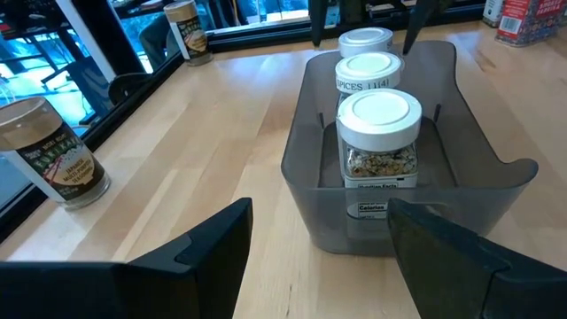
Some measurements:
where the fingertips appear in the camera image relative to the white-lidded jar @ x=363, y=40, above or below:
below
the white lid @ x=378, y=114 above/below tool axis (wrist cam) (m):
0.03 up
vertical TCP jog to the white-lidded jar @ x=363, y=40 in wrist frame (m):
0.07 up
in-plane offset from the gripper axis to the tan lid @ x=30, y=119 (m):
0.24 to the left, 0.00 up
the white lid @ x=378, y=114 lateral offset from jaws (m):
0.04 to the right
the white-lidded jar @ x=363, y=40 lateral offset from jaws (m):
0.05 to the right
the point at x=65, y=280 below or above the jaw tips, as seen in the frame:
below
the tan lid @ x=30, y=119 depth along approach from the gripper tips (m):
0.16
